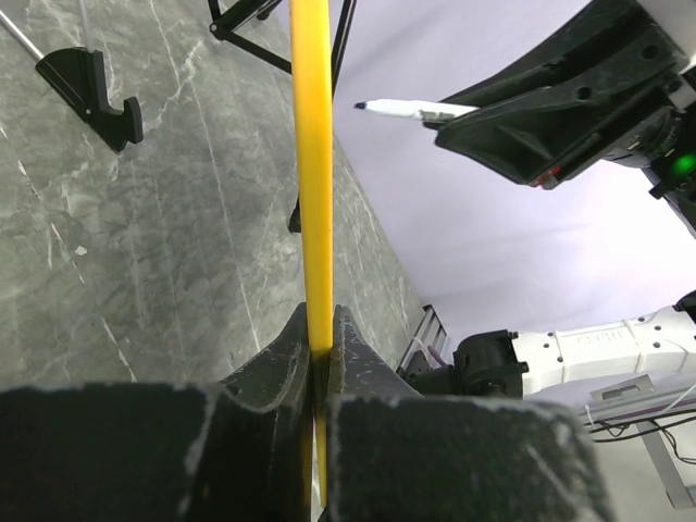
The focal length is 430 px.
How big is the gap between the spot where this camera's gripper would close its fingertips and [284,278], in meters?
0.29

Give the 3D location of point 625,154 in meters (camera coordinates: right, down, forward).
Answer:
(0.193, -0.075, 0.290)

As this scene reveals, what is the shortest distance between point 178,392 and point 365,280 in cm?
59.5

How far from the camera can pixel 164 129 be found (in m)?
0.37

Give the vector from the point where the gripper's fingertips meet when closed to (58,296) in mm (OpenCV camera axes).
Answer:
(-154, 0, 84)

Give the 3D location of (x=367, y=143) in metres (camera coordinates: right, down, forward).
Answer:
(0.039, -0.231, 0.815)

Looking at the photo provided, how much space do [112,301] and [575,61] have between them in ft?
1.01

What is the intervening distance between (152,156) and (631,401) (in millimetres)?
816

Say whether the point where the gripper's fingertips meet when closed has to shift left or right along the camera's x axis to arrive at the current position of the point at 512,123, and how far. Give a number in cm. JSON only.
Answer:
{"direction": "right", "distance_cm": 9.9}

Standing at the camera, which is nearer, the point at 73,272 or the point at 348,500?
the point at 348,500

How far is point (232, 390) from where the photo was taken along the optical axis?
0.240 ft

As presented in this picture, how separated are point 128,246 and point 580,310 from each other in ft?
2.44

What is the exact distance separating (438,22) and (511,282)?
0.48 m

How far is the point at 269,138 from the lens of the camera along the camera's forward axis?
54.3cm

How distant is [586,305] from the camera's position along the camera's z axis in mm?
753

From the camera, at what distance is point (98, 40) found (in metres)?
0.35

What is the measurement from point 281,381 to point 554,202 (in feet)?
2.49

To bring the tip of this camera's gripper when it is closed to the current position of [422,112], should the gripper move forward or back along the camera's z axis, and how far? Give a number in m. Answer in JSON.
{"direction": "forward", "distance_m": 0.069}

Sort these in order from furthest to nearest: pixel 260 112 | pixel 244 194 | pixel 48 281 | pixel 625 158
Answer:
pixel 260 112
pixel 244 194
pixel 625 158
pixel 48 281

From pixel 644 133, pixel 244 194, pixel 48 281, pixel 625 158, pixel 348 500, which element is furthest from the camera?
pixel 244 194

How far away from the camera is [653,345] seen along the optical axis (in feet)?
1.51

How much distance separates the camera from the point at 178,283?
0.31m

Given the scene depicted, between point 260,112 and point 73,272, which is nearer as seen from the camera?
point 73,272

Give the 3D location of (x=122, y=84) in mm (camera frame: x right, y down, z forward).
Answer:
(-185, -148, 348)

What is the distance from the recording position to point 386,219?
2.741ft

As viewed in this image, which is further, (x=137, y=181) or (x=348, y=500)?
(x=137, y=181)

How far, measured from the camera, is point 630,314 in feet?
2.40
